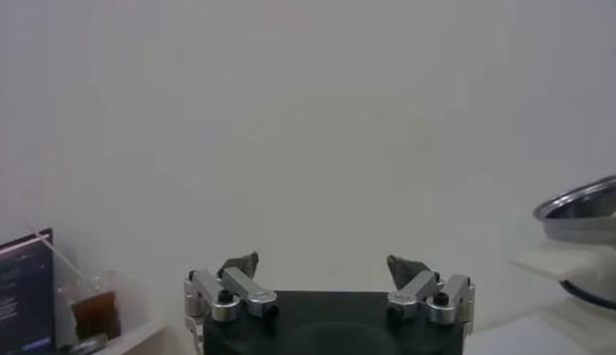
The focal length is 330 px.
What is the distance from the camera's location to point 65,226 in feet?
2.197

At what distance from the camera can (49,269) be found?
659mm

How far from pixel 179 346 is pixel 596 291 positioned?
66.4cm

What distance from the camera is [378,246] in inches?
23.73

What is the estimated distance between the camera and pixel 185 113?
2.120 feet

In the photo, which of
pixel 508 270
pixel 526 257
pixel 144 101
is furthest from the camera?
pixel 144 101

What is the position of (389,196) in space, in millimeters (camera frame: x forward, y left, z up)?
(603, -151, -35)

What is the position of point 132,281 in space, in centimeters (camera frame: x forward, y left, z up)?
(65.2, 35.2, -20.9)

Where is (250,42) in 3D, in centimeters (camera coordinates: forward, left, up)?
(63.5, 11.0, 25.9)

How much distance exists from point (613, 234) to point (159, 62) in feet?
2.358

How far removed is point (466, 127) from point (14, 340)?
954 mm

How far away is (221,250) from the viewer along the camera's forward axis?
63.4 centimetres

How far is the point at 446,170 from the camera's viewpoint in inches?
23.52

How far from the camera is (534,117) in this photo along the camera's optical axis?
0.594 meters

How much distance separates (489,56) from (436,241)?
13.81 inches

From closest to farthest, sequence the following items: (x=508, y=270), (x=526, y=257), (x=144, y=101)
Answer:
(x=526, y=257)
(x=508, y=270)
(x=144, y=101)

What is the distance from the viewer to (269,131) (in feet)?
2.060

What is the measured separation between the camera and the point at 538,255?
288mm

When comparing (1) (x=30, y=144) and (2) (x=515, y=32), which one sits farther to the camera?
(1) (x=30, y=144)

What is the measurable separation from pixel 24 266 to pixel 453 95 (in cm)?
91.2

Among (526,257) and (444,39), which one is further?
(444,39)

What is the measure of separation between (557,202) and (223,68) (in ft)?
1.895
